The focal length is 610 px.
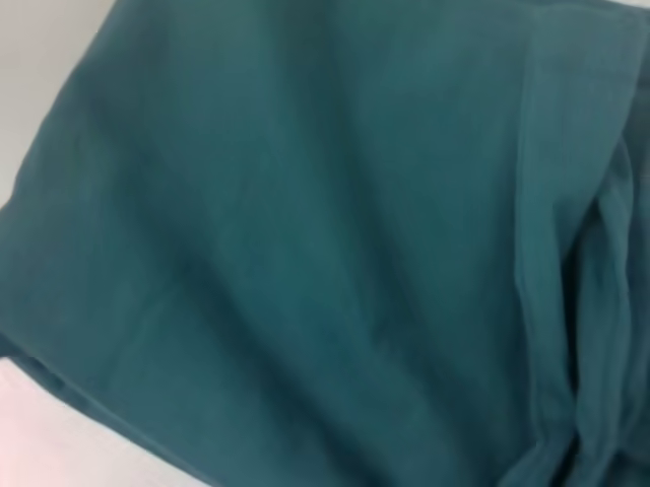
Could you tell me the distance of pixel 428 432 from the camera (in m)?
0.237

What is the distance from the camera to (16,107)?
0.310m

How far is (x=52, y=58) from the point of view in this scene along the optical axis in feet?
1.031

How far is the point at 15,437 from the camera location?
0.276 m

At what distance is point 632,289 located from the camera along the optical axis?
0.238 m

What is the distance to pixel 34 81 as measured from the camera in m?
0.312

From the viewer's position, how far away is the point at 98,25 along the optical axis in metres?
0.315

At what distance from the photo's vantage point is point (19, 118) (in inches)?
12.16
